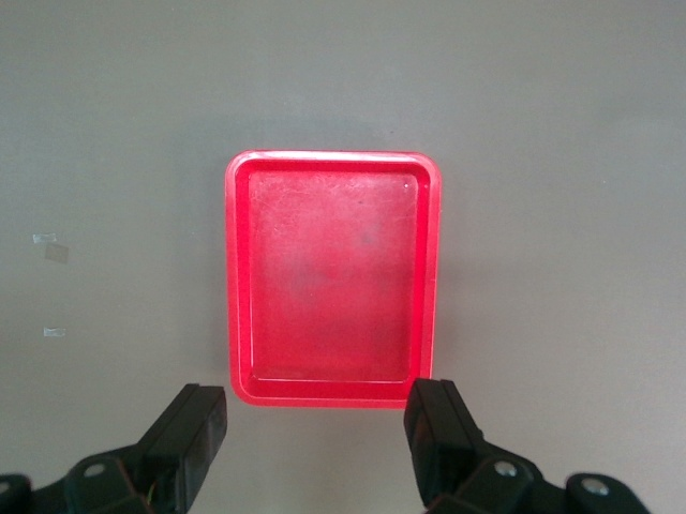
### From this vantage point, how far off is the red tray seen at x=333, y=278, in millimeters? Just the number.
552

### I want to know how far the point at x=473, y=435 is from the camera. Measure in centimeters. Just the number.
16.6

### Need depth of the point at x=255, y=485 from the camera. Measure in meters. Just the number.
0.602

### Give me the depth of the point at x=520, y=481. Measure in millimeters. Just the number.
132

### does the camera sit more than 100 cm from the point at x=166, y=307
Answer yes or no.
No.

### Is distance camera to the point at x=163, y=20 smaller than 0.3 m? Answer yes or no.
No.

